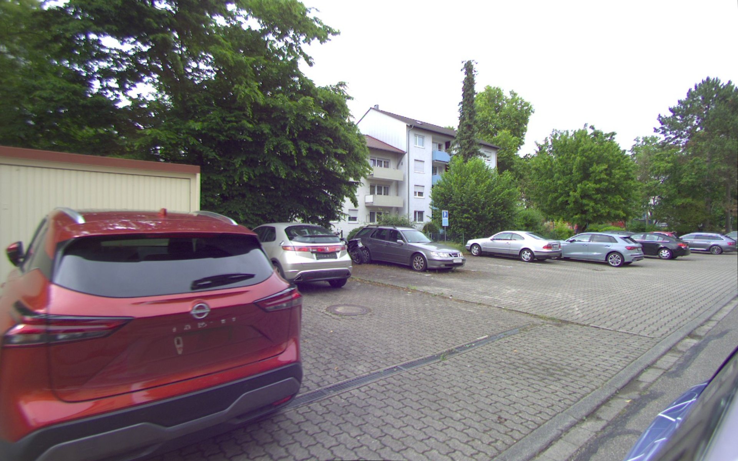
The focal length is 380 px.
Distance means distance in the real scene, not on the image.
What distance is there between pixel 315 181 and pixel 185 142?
5817 mm

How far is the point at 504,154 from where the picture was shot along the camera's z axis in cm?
6557

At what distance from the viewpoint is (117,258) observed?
2204 millimetres

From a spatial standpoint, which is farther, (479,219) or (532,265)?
(479,219)

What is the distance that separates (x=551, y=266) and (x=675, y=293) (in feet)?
20.2

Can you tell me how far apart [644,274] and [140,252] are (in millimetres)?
15662

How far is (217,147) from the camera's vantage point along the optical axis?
12.2 metres

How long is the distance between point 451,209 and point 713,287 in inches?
517

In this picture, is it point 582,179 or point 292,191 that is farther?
point 582,179

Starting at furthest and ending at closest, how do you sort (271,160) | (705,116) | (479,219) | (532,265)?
(705,116) → (479,219) → (532,265) → (271,160)

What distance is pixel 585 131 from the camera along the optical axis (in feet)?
99.7

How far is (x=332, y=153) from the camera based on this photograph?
44.8 feet

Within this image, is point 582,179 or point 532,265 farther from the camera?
point 582,179

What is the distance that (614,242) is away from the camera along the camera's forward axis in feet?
55.8

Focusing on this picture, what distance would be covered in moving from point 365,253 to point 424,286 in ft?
17.7

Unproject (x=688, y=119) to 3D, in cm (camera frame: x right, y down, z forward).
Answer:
(3157, -1002, 3713)

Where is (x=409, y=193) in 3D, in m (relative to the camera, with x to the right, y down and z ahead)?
(5.02, -3.40, 41.84)

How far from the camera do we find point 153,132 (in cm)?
926

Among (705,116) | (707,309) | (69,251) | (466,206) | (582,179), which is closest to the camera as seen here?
(69,251)

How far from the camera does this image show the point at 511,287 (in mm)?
9662

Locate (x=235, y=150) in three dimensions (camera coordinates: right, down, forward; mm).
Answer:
(-3939, -2218, 11700)

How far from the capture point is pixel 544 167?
3242cm

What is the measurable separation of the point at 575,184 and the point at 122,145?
32.0m
